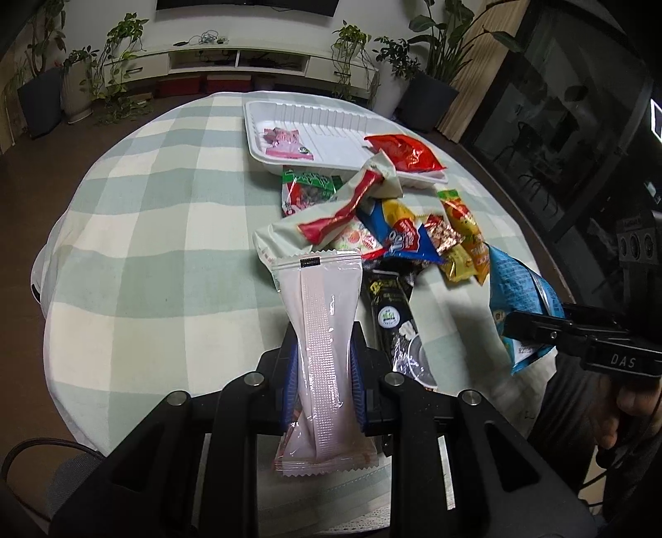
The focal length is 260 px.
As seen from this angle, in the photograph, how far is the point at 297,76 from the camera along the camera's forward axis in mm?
1515

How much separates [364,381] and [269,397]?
0.102 ft

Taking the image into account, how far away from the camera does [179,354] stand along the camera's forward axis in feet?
0.44

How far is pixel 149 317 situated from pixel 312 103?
47.5 cm

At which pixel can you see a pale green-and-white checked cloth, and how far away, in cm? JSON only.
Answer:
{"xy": [157, 232], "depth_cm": 17.8}

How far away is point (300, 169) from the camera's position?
0.24 metres

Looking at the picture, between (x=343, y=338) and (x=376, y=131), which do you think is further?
(x=376, y=131)

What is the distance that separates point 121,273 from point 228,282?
8.7 centimetres

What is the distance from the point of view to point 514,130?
1879 mm

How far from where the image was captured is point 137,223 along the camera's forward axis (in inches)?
6.90

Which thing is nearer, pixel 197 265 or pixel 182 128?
pixel 197 265

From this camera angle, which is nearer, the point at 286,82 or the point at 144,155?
the point at 144,155

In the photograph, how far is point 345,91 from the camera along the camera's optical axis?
59.33 inches

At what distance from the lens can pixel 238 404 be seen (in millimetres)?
64

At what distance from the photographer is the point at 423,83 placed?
1.54 m

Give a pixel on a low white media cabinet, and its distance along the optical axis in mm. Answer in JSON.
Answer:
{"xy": [232, 58], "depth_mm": 1231}

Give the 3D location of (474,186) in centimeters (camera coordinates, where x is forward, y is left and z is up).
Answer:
(41.4, -29.1, 15.3)

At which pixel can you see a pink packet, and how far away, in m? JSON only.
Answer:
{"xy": [286, 143], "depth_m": 0.238}

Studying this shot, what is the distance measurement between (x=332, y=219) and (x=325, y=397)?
12.8 cm

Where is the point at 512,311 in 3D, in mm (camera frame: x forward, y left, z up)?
(137, -128, -30)
